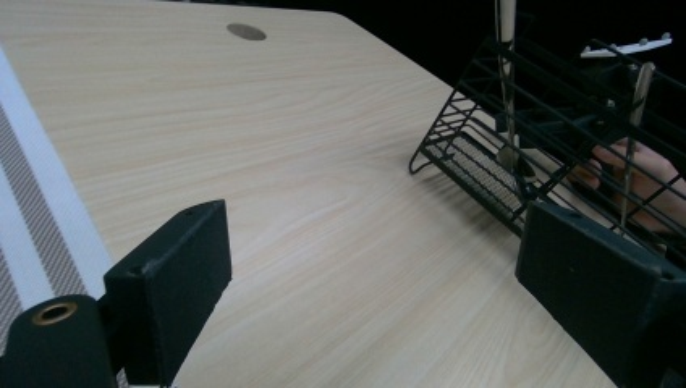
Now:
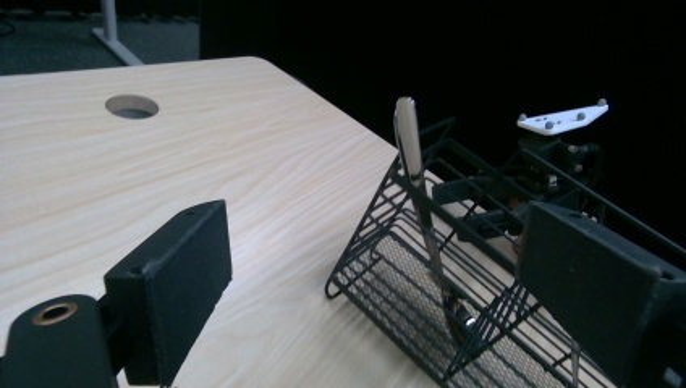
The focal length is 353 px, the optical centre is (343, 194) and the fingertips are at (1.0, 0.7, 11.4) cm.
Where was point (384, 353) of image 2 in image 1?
[459, 212]
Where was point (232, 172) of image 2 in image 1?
[328, 84]
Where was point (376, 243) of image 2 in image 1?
[449, 139]
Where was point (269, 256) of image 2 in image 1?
[363, 140]
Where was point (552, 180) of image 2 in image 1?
[610, 102]
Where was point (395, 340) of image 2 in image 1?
[472, 195]
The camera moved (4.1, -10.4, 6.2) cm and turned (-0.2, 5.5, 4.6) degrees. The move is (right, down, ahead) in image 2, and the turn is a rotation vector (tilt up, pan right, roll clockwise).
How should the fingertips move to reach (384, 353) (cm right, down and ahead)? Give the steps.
Same point in image 1: (459, 212)
Lens distortion: small
Without the rotation = (459, 212) rotated by (0.2, -5.5, -4.6) degrees = (423, 203)
Shift in y = 203 − 353 = -150 px
Pixels from centre = 203 − 194 = 9 px
Depth = (focal length × move down − pixels from centre × move ahead) ÷ shift = (353 × (-10.4) − 9 × 6.2) ÷ (-150) = (-3671.2 − 55.8) ÷ (-150) = -3727 ÷ (-150) = 24.8 cm
Right of the camera = (x − centre x) × depth ÷ focal length = (384 − 343) × 24.8 ÷ 353 = 2.9 cm
Down from the camera = (y − centre y) × depth ÷ focal length = (353 − 194) × 24.8 ÷ 353 = 11.2 cm
From the fingertips = (right, down, depth) − fingertips = (2.9, 11.2, 24.8) − (1.0, 0.7, 11.4) = (1.9, 10.5, 13.4) cm
Would the fingertips close on that exact spot? no
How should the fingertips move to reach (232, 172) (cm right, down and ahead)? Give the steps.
Same point in image 1: (328, 84)
Lens distortion: small
Without the rotation = (328, 84) rotated by (0.2, -5.5, -4.6) degrees = (285, 84)
Shift in y = 84 − 172 = -88 px
Pixels from centre = 84 − 194 = -110 px
Depth = (focal length × move down − pixels from centre × move ahead) ÷ shift = (353 × (-10.4) − (-110) × 6.2) ÷ (-88) = (-3671.2 − (-682)) ÷ (-88) = -2989.2 ÷ (-88) = 34.0 cm
Right of the camera = (x − centre x) × depth ÷ focal length = (232 − 343) × 34.0 ÷ 353 = -10.7 cm
Down from the camera = (y − centre y) × depth ÷ focal length = (172 − 194) × 34.0 ÷ 353 = -2.1 cm
From the fingertips = (right, down, depth) − fingertips = (-10.7, -2.1, 34.0) − (1.0, 0.7, 11.4) = (-11.7, -2.8, 22.6) cm
Would the fingertips close on that exact spot? no
